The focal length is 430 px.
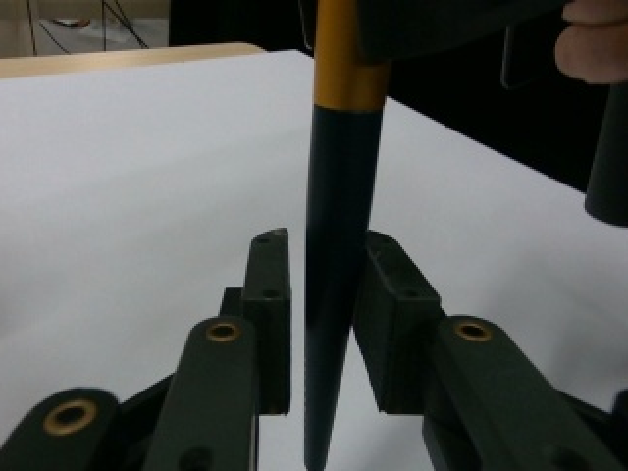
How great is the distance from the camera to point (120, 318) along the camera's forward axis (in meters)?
0.201

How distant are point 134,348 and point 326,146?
6.44 inches

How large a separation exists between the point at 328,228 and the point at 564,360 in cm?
25.1

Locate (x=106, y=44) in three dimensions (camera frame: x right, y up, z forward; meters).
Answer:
(-0.823, 0.760, 1.630)

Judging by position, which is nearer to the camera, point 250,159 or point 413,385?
point 413,385

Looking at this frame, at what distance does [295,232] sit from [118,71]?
27.7 centimetres

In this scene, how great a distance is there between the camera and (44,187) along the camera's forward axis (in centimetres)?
25.7

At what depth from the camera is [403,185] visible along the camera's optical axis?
382mm

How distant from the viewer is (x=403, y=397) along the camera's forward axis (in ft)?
0.253

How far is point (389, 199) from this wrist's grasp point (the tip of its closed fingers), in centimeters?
25.4

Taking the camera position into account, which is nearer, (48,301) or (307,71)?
(48,301)

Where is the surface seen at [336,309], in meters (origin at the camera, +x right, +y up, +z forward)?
(0.004, -0.015, 0.088)

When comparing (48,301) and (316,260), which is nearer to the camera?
(316,260)

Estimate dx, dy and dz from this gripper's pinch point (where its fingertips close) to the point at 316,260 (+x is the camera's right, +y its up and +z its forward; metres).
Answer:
(-0.002, 0.003, -0.032)

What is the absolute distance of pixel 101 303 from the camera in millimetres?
204

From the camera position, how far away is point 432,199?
0.376 m

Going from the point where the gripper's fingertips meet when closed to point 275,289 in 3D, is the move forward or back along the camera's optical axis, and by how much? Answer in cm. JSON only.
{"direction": "back", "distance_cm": 4.0}

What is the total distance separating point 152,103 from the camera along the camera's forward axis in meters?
0.383

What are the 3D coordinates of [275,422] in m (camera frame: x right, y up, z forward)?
(-0.017, -0.081, 0.184)

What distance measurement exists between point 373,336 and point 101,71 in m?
0.435

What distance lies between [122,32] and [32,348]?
1806 millimetres

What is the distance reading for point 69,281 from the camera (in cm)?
20.9

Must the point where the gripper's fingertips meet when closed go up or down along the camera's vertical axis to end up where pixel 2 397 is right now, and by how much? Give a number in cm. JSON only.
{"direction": "down", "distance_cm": 5.6}

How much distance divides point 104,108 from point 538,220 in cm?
39.3

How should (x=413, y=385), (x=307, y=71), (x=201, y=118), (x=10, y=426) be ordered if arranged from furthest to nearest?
(x=307, y=71) → (x=201, y=118) → (x=10, y=426) → (x=413, y=385)

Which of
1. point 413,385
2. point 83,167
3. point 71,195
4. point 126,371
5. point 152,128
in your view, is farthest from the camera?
point 152,128

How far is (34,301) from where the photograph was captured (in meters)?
0.194
